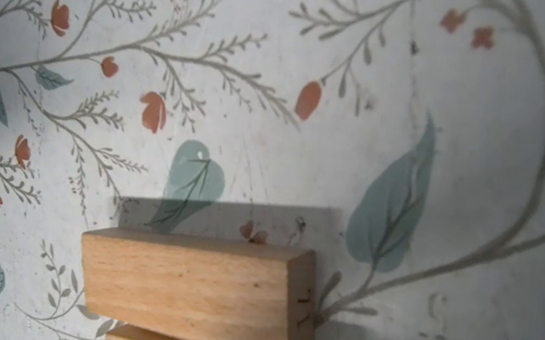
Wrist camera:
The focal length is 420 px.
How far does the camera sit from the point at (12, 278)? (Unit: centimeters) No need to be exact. Approx. 18 centimeters.
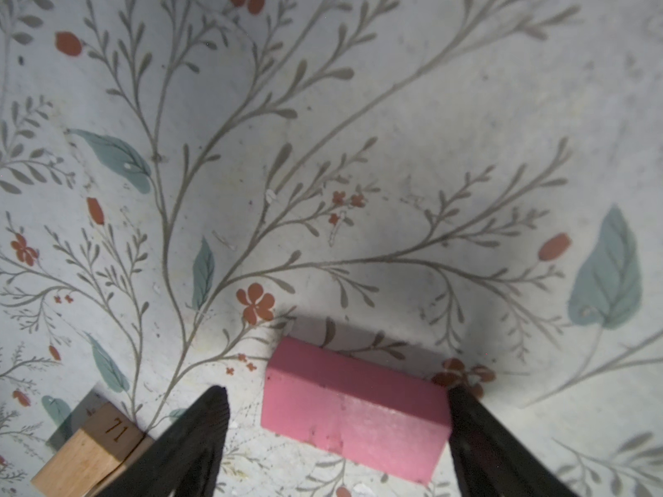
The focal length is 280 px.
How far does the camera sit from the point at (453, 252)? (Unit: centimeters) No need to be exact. Approx. 8 centimeters.
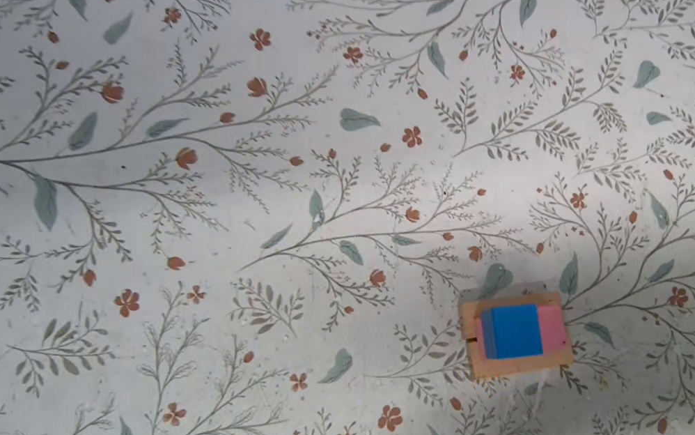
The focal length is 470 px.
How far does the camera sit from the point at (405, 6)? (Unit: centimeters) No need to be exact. Approx. 41 centimeters.
